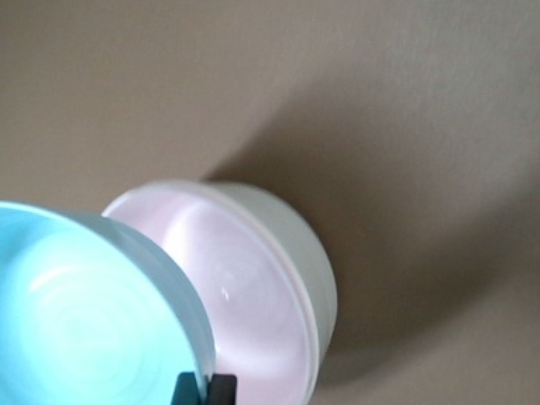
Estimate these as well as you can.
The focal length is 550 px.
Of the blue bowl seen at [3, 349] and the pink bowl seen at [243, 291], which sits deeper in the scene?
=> the pink bowl
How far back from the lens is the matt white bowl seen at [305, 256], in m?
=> 0.222 m
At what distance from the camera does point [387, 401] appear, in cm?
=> 25.3 cm
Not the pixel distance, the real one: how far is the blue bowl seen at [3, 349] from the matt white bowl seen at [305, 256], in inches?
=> 4.7 in
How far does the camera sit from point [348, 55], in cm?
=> 22.2 cm
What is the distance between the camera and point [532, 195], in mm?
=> 200 mm
